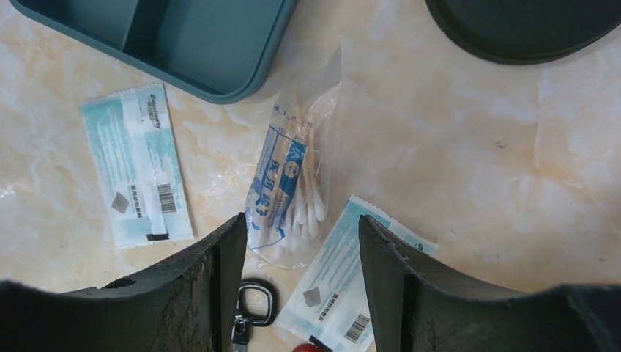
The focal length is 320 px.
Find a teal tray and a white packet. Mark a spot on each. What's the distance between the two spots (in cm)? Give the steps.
Teal tray: pixel (203, 43), depth ≈ 19.1 cm
White packet: pixel (290, 188), depth ≈ 17.1 cm
Gap across the image ≈ 10.2 cm
Depth gap = 19.1 − 17.1 = 2.0 cm
Total distance = √(gap across the image² + depth gap²) = √(10.2² + 2.0²) = 10.4 cm
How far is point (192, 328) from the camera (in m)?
0.077
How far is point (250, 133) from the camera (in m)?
0.197
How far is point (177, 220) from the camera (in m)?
0.211
